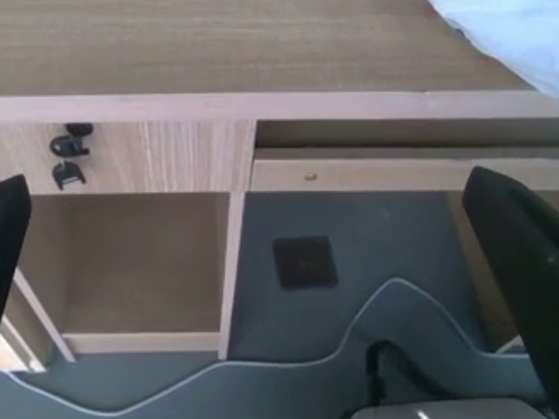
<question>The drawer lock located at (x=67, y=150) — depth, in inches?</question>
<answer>Around 17.0in</answer>
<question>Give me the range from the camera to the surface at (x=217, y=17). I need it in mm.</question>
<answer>Around 458mm</answer>
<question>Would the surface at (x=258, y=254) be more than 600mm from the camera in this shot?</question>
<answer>Yep</answer>
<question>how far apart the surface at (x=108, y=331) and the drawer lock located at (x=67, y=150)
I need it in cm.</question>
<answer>Around 55.9cm</answer>
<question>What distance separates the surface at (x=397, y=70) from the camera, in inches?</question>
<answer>Around 17.6in</answer>
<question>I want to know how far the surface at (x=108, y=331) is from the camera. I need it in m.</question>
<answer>Around 0.913m</answer>
